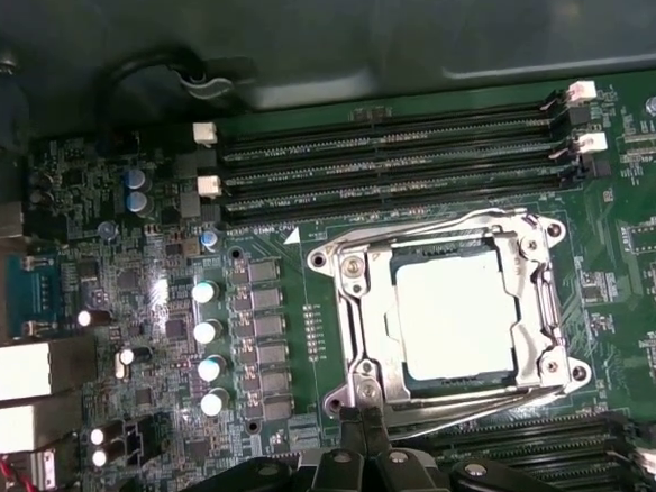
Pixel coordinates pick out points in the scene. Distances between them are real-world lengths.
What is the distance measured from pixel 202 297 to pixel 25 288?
0.220 feet

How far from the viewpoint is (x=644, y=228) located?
175 millimetres

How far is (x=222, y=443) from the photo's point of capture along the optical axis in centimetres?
16.6

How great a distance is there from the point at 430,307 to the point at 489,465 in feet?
0.220

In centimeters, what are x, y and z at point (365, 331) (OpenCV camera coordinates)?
(1.4, 3.2, 16.6)

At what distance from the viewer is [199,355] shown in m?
0.170

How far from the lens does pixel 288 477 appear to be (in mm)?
101

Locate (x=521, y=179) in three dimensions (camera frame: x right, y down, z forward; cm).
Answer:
(7.7, -2.7, 17.5)

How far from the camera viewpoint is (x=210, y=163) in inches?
6.32

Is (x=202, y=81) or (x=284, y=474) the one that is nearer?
(x=284, y=474)

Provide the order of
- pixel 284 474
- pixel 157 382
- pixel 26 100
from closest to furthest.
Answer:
pixel 284 474
pixel 26 100
pixel 157 382

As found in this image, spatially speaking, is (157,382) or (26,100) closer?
(26,100)

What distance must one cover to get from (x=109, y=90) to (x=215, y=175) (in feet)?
0.144

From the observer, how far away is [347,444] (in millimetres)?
127

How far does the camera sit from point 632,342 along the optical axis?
169mm

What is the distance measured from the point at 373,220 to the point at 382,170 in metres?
0.021

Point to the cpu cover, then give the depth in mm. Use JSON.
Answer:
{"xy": [360, 315], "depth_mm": 167}

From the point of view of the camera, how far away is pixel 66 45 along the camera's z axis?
0.432ft
